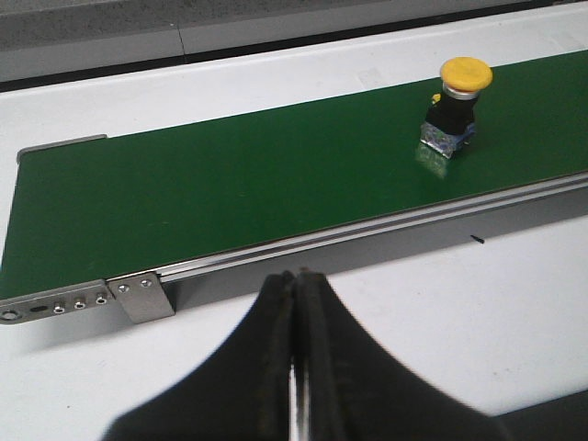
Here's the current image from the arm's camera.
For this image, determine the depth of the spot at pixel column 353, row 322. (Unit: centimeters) About 9.1 cm.
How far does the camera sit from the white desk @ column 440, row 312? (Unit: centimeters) About 37.2 cm.
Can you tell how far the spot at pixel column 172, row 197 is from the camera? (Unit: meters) About 0.366 m.
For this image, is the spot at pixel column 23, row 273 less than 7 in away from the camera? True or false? False.
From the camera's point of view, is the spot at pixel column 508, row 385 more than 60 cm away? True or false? False.
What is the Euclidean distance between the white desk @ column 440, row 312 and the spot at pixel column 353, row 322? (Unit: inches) About 12.2 in.
